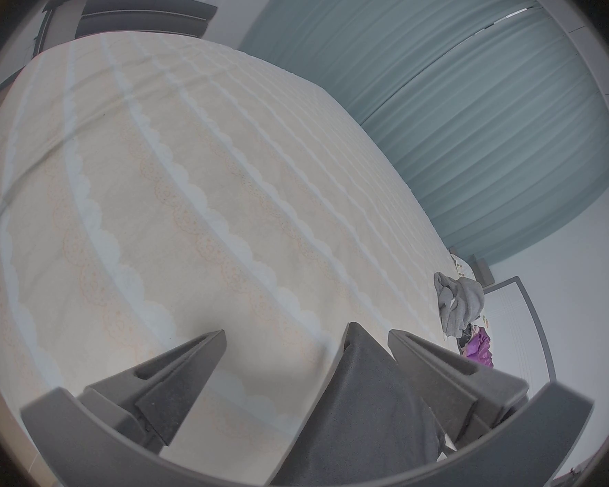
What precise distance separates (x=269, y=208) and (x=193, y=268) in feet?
0.312

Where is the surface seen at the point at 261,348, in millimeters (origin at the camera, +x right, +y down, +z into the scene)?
(-30, 73, 112)

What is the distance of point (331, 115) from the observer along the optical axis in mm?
596

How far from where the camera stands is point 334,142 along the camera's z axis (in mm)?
417

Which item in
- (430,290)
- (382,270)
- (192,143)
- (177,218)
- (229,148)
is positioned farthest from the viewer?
(430,290)

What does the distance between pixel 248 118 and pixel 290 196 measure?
0.502 feet

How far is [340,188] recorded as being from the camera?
303 mm

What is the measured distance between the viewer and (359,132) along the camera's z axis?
80.5 centimetres

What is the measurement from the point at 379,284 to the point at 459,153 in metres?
1.470

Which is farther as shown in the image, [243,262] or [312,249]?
[312,249]

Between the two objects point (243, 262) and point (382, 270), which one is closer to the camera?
point (243, 262)

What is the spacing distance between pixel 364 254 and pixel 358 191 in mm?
159

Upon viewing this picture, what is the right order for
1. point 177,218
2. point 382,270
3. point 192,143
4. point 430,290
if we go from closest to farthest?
point 177,218
point 192,143
point 382,270
point 430,290

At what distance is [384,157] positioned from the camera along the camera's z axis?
97.4cm

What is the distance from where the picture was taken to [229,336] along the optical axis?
0.103 m

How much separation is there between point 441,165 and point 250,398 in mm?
1631

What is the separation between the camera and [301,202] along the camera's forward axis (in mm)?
214

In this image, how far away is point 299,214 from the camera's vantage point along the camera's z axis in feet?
0.664

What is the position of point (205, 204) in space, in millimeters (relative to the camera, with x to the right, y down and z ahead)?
(-82, -32, 135)

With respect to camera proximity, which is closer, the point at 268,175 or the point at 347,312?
the point at 347,312

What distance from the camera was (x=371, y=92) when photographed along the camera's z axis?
1.070 m

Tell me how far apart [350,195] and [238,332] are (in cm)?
28.5

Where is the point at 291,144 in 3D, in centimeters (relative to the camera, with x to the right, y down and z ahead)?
(-2.2, -16.0, 27.0)
